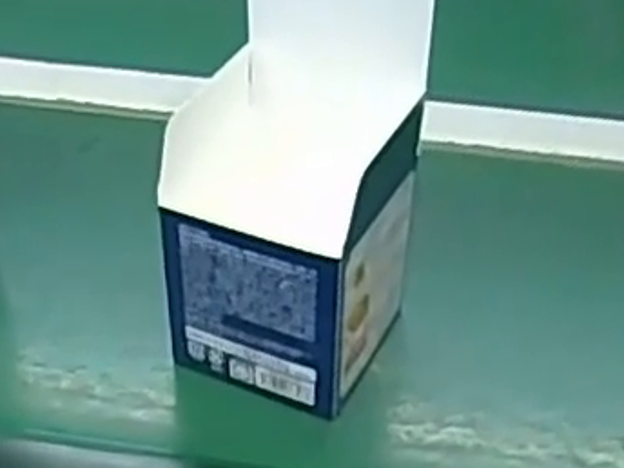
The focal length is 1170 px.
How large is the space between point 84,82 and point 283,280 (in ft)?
0.924

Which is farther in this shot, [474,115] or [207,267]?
[474,115]

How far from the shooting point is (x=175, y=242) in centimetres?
48.0

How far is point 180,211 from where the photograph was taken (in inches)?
18.22

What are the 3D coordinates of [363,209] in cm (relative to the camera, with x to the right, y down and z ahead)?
(2.0, -0.9, 45.1)

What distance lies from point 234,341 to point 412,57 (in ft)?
0.462

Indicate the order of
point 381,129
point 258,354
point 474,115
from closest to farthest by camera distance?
point 381,129 → point 258,354 → point 474,115

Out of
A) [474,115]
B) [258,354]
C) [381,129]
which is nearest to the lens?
[381,129]

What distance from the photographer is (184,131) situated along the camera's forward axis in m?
0.462

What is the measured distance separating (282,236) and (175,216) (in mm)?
47

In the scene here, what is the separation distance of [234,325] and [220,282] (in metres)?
0.022

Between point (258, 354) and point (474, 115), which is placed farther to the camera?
point (474, 115)

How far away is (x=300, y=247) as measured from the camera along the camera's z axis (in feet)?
1.476

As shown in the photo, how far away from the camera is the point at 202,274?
485 millimetres

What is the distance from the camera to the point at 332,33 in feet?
1.513

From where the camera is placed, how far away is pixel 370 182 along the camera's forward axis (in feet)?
1.476

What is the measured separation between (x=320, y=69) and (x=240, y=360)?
0.431ft

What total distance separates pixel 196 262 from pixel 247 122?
64 millimetres

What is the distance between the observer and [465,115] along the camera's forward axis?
2.139 ft

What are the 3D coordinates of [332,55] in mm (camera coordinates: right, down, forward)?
(8, -70, 460)

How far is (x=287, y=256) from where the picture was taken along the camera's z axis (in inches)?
17.96

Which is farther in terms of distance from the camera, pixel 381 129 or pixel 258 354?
pixel 258 354

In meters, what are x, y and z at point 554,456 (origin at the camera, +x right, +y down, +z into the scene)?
(0.102, 0.093, 0.488)
